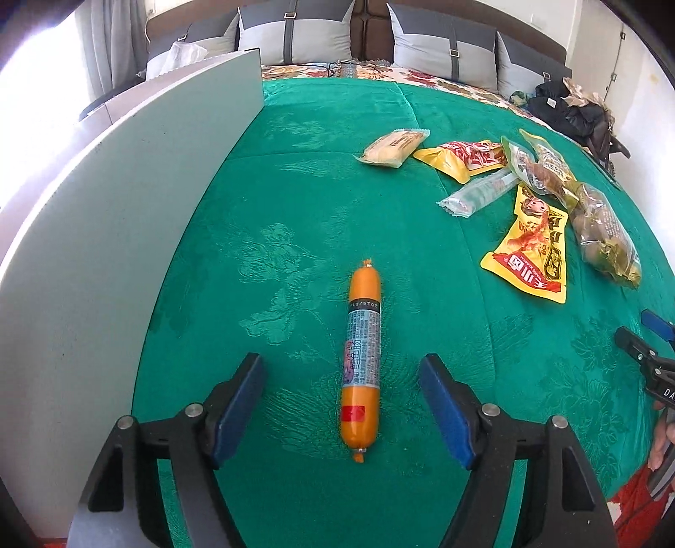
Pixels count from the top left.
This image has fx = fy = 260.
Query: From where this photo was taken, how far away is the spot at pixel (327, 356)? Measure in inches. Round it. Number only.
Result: 5
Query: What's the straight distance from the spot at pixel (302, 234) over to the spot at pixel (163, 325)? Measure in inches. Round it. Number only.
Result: 4
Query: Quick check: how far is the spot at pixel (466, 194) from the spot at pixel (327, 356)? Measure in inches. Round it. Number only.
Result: 6
